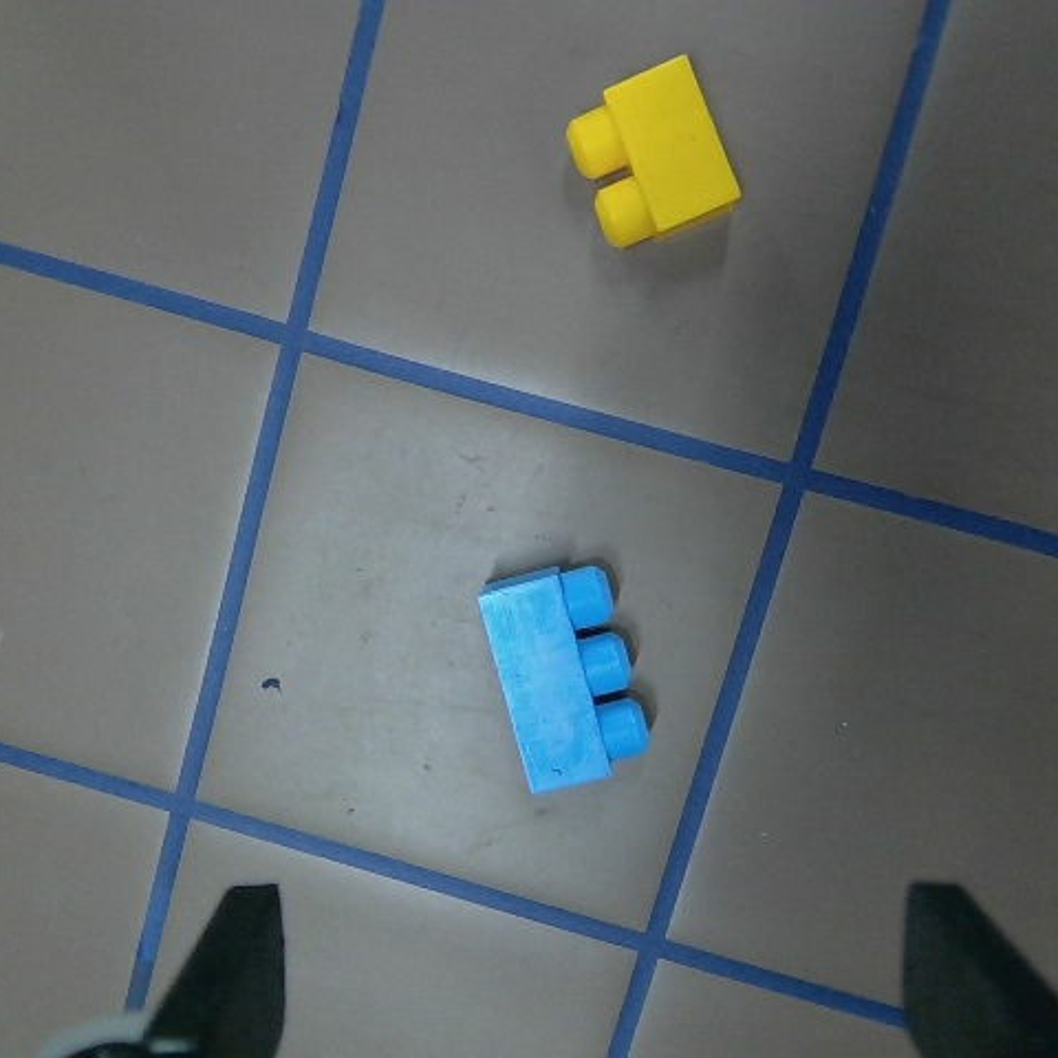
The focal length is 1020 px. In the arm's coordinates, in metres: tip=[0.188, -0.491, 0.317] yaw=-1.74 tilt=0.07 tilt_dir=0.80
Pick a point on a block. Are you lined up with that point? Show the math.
Block: at (556, 662)
Going straight down, the gripper lands at: (595, 612)
Offset right in the image ≈ -0.018 m
Offset up in the image ≈ -0.021 m
Image right, in the arm's axes = (cos(yaw), sin(yaw)) = (cos(-1.74), sin(-1.74)) = (-0.168, -0.986)
Image up, in the arm's axes = (-sin(yaw), cos(yaw)) = (0.986, -0.168)
Move = offset right * image right + offset up * image up = -0.018 * (-0.168, -0.986) + (-0.021) * (0.986, -0.168) = (-0.018, 0.021) m
Target = tip + move = (0.188, -0.491) + (-0.018, 0.021) = (0.170, -0.470) m
Length of the move = sqrt((-0.018)^2 + 0.021^2) = 0.028 m
Lined up (within 0.02 m)? 0.028 >= 0.02, so no
